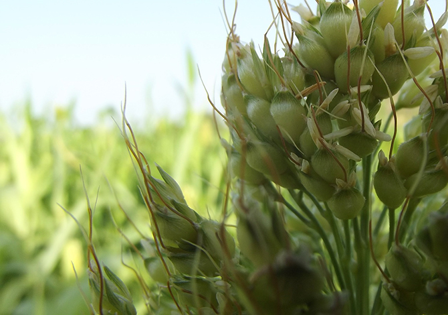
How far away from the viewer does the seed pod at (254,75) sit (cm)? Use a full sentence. Along the camera's viewing axis, the seed pod at (254,75) is 6.1 centimetres out.
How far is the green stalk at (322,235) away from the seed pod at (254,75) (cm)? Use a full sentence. The real-world distance between the green stalk at (322,235) and the seed pod at (254,75) is approximately 1.9 centimetres.
